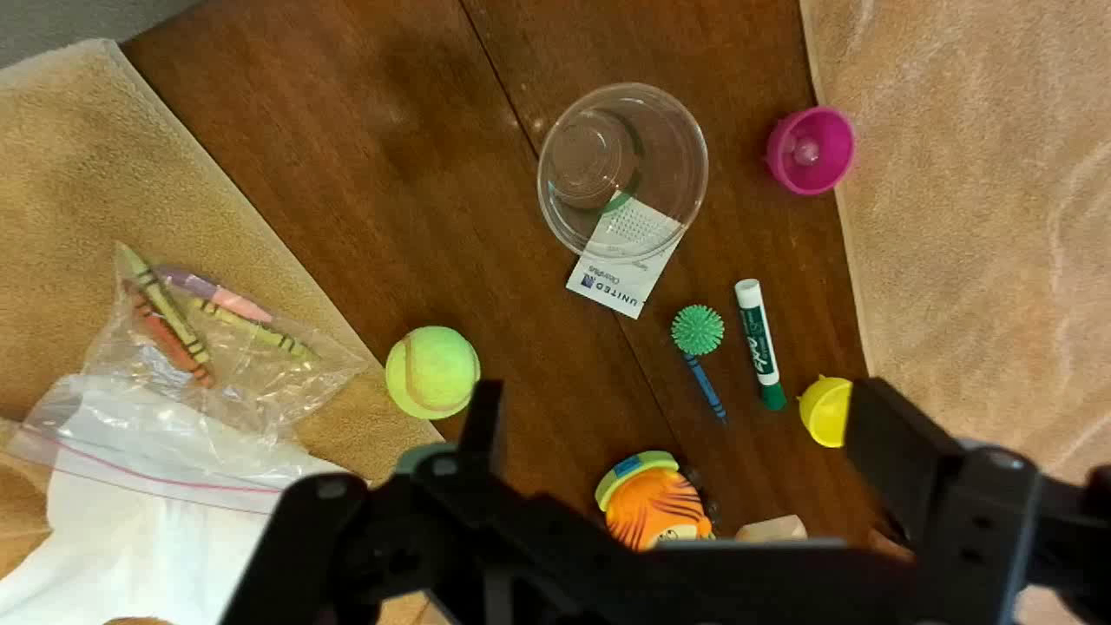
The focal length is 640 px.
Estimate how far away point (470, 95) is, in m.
0.413
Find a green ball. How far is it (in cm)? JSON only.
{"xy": [699, 330], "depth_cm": 47.8}
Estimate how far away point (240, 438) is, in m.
0.430
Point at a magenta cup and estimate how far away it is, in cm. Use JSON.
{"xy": [830, 163], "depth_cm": 45.8}
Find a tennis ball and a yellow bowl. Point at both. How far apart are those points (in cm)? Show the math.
Tennis ball: pixel (433, 372), depth ~ 41.3 cm
Yellow bowl: pixel (820, 411), depth ~ 54.3 cm
Offset across the image ~ 30.8 cm
Depth offset = 54.3 - 41.3 = 13.0 cm
Total distance = sqrt(offset across the image**2 + depth offset**2) = sqrt(30.8**2 + 13.0**2) = 33.4 cm
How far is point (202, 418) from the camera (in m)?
0.421
